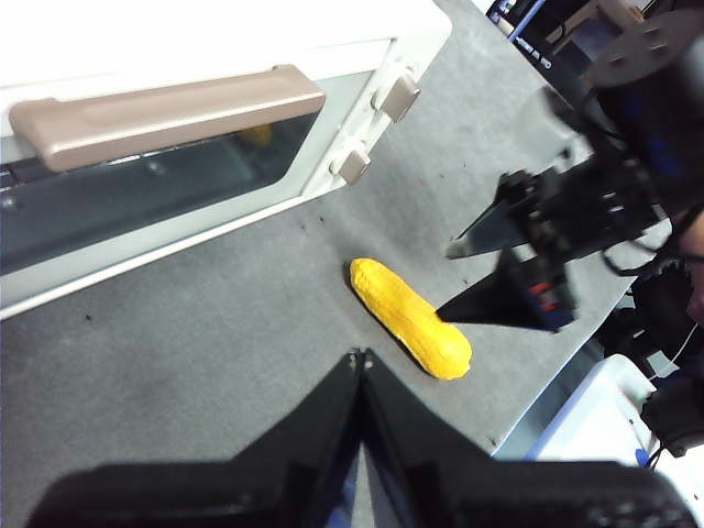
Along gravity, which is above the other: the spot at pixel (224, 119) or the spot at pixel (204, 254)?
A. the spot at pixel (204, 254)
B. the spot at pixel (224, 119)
B
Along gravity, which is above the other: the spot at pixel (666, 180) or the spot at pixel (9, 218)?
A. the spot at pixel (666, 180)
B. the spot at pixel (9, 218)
A
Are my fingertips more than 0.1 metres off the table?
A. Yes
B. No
A
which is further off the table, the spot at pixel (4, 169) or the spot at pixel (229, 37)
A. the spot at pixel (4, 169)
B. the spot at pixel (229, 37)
B
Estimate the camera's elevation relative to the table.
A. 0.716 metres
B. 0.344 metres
B
